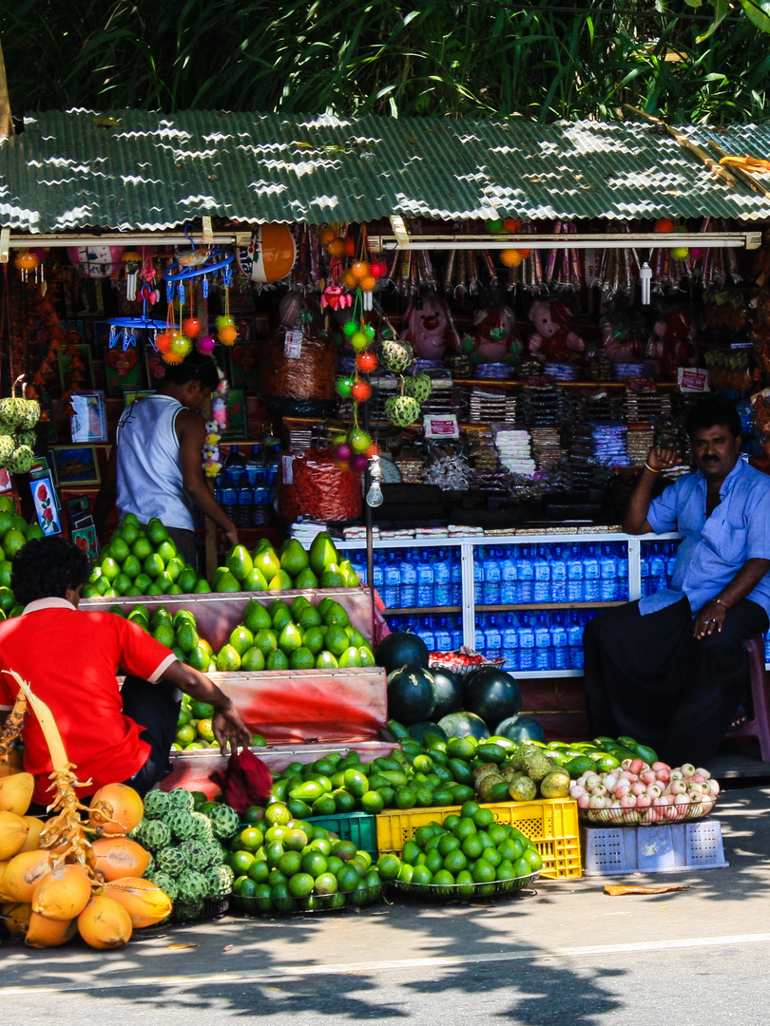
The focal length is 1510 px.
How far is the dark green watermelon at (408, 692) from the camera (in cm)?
683.6
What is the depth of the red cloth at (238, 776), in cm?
566.0
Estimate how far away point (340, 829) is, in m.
5.688
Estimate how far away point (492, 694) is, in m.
7.152
